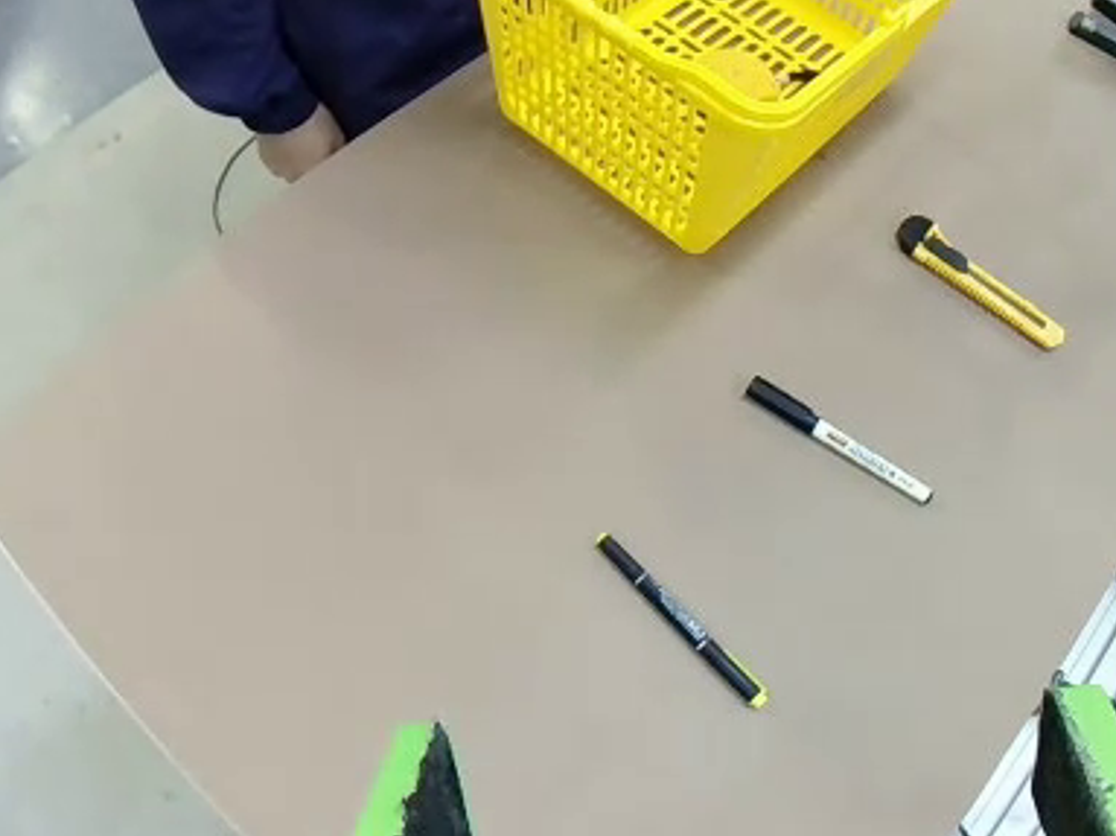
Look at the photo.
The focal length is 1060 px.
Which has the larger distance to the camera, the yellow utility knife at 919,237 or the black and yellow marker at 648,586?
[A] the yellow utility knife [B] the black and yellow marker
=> [A]
